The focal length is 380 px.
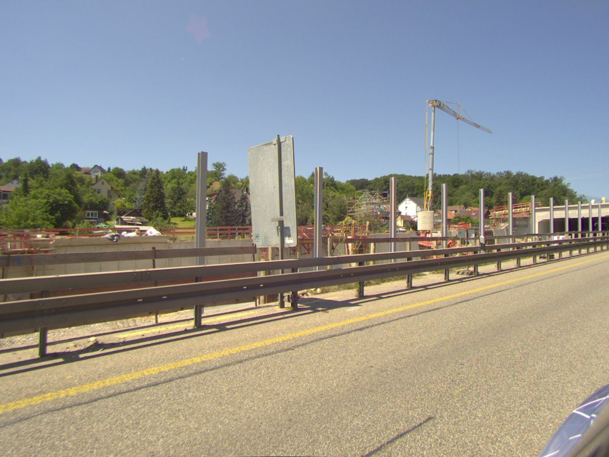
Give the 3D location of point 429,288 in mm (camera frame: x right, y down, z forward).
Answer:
(3039, 1404, 9474)

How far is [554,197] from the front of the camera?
116ft

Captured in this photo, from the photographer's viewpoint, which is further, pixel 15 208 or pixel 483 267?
pixel 15 208

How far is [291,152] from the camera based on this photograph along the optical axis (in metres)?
7.10

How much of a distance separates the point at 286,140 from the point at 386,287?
4609 millimetres

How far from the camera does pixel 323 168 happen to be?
572 inches

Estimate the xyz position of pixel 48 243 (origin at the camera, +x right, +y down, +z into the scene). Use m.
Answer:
(-18.06, 1.03, 25.64)

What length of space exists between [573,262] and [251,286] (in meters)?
26.1

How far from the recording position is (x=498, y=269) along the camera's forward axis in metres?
13.8

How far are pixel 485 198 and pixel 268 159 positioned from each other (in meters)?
21.2

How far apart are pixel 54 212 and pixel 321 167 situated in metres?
65.8

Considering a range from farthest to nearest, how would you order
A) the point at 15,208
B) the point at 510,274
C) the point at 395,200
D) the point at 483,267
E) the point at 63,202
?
the point at 63,202
the point at 15,208
the point at 395,200
the point at 483,267
the point at 510,274

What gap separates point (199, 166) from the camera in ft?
36.6

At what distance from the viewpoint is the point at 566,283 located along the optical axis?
34.4 feet

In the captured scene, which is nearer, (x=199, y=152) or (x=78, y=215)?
(x=199, y=152)

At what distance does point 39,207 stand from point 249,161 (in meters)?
63.1

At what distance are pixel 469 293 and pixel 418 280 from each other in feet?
7.23

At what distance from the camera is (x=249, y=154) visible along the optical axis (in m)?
7.75

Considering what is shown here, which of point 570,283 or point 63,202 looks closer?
point 570,283

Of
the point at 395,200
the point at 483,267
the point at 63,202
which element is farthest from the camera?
the point at 63,202

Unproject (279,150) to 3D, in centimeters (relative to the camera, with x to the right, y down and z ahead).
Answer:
(-48, -143, 721)

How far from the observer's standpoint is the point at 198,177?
11156 millimetres

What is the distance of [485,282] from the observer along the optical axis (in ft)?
34.5
